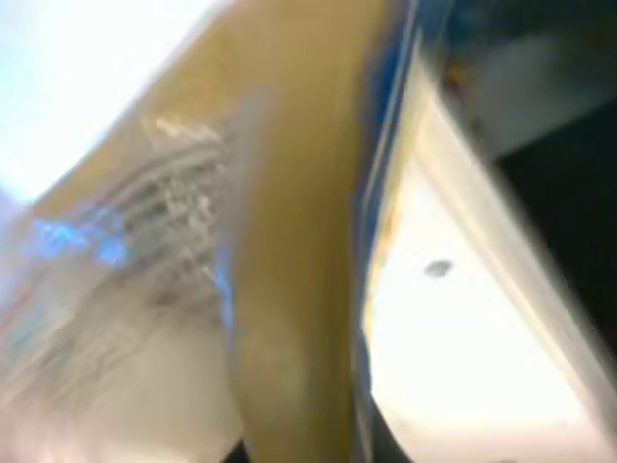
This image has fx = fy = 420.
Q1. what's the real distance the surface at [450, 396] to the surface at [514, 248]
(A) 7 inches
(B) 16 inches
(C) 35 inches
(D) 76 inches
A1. A

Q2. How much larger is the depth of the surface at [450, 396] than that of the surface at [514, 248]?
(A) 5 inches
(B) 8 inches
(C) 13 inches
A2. A

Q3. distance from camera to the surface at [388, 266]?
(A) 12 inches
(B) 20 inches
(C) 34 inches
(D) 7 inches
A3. A

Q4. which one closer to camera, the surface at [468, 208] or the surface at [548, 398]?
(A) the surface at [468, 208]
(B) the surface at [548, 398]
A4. A

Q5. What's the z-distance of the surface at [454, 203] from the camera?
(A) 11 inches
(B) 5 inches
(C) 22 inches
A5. A

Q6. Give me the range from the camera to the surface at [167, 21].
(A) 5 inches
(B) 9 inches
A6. B

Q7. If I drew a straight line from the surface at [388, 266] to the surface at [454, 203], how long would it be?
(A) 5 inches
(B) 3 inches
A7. B

